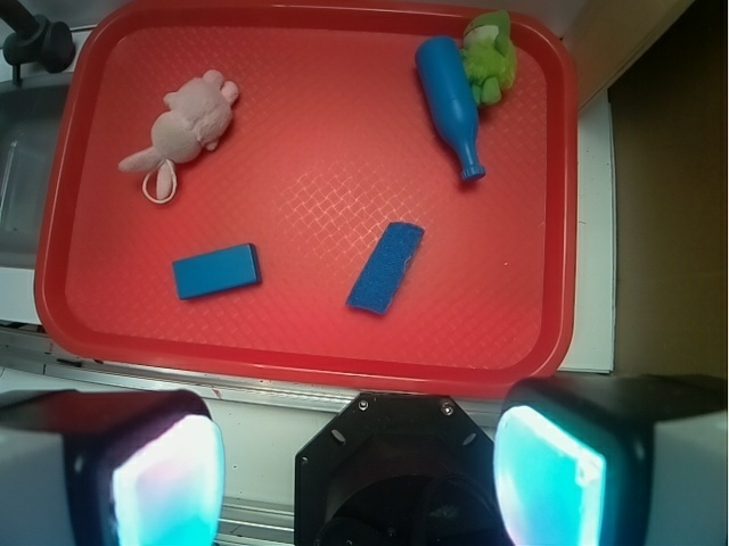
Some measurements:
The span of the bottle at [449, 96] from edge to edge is 31 millimeters.
